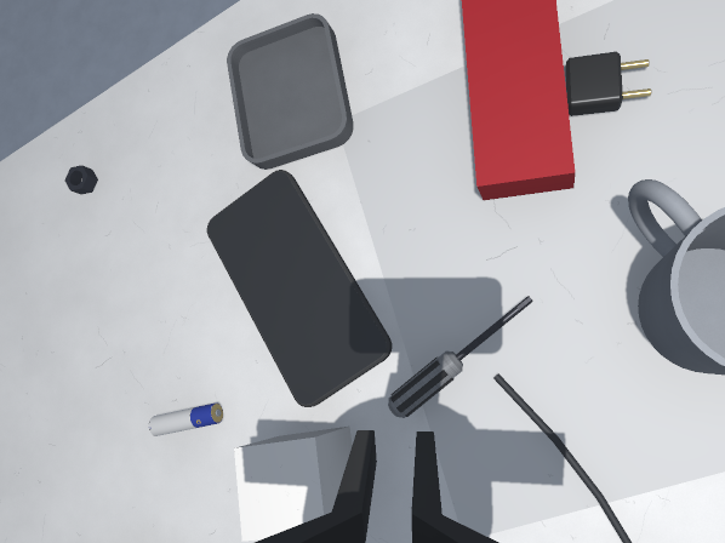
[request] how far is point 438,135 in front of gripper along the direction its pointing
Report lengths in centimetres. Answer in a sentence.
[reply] Moving straight along its axis, the tool tip reaches the level of point 438,135 after 27.4 centimetres.
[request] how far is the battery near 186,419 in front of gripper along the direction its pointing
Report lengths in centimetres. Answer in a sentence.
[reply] Moving straight along its axis, the tool tip reaches the level of the battery near 186,419 after 16.9 centimetres.
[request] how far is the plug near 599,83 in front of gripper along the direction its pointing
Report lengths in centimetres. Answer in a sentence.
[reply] Moving straight along its axis, the tool tip reaches the level of the plug near 599,83 after 25.4 centimetres.
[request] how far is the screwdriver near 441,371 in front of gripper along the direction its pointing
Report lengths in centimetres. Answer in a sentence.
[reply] Moving straight along its axis, the tool tip reaches the level of the screwdriver near 441,371 after 16.0 centimetres.
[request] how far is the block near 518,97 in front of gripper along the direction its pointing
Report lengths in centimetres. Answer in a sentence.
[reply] Moving straight along its axis, the tool tip reaches the level of the block near 518,97 after 24.7 centimetres.
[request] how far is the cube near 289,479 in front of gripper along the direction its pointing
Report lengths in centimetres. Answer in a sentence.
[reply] Moving straight along its axis, the tool tip reaches the level of the cube near 289,479 after 10.9 centimetres.
